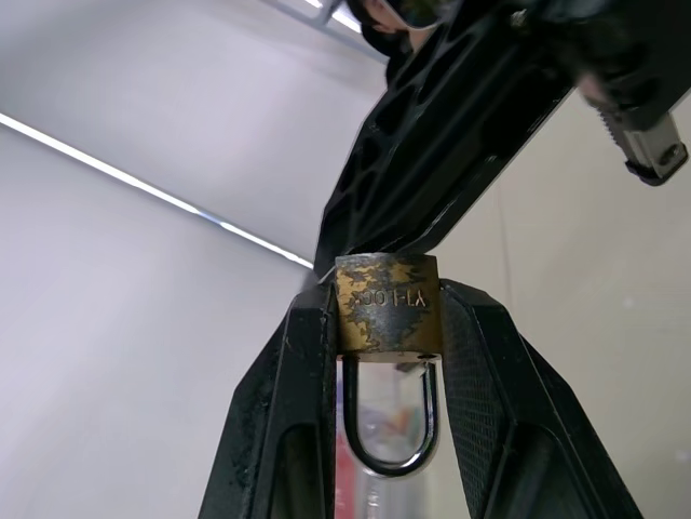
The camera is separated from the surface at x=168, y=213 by 93.5 centimeters.
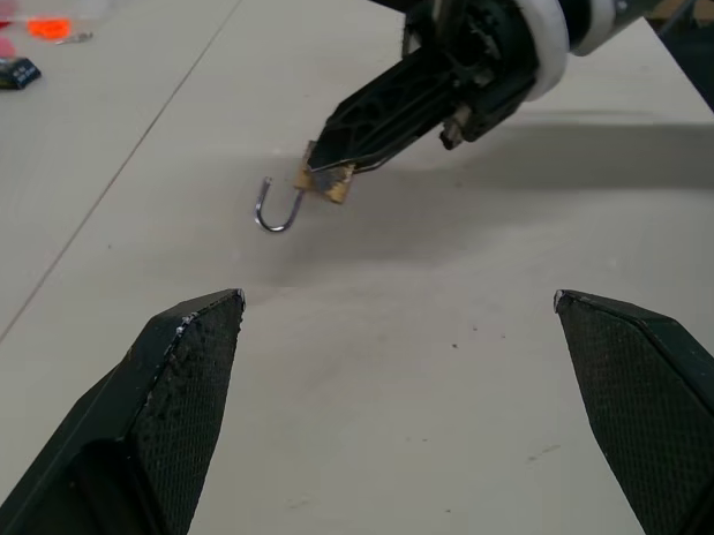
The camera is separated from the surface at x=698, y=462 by 6.0 centimeters.
